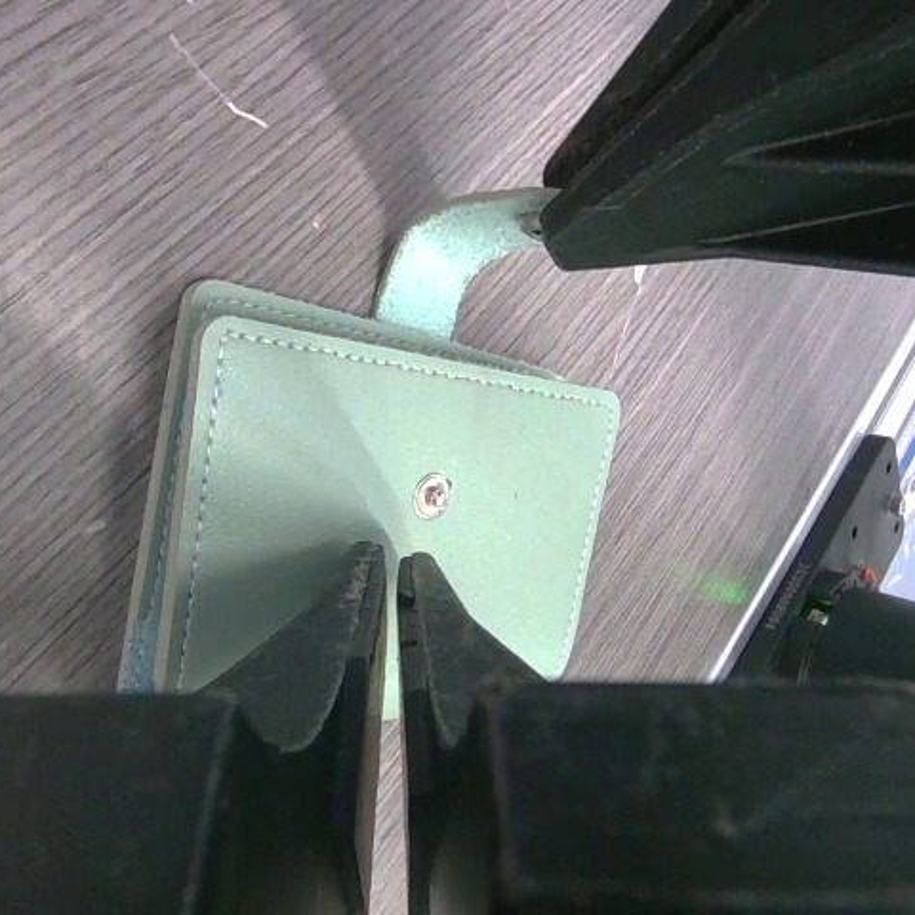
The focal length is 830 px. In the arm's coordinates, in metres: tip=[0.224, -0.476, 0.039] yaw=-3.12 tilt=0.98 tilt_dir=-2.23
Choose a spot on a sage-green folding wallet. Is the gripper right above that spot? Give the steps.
Sage-green folding wallet: at (330, 408)
Where the gripper would land: (322, 541)
Offset right in the picture ≈ -0.012 m
Offset up in the picture ≈ 0.028 m
Picture right, in the arm's axes = (cos(yaw), sin(yaw)) = (cos(-3.12), sin(-3.12)) = (-1.000, -0.022)
Picture up, in the arm's axes = (-sin(yaw), cos(yaw)) = (0.022, -1.000)
Move = offset right × picture right + offset up × picture up = -0.012 × (-1.000, -0.022) + 0.028 × (0.022, -1.000) = (0.013, -0.028) m
New position = tip + move = (0.224, -0.476) + (0.013, -0.028) = (0.237, -0.504) m
Distance to move = √(0.013² + (-0.028)²) = 0.031 m
Lined up (within 0.02 m)? 0.031 ≥ 0.02, so no
